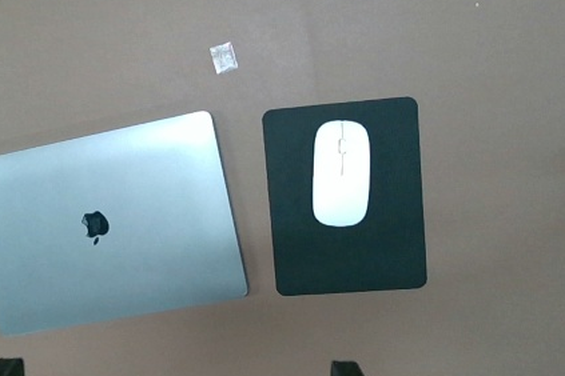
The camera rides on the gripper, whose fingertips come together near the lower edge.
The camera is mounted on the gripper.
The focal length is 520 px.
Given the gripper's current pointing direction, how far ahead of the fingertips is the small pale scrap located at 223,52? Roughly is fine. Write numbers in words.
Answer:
Four hundred twelve millimetres
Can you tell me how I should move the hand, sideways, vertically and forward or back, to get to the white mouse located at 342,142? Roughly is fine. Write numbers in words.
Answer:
Right: one hundred forty-nine millimetres; up: sixty-six millimetres; forward: three hundred ninety-five millimetres
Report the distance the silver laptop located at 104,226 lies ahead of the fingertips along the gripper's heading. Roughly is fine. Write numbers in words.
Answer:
Four hundred sixteen millimetres
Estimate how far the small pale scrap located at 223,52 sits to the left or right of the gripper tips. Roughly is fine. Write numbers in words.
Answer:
Right: twenty-three millimetres
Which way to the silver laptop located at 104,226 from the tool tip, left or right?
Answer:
Left
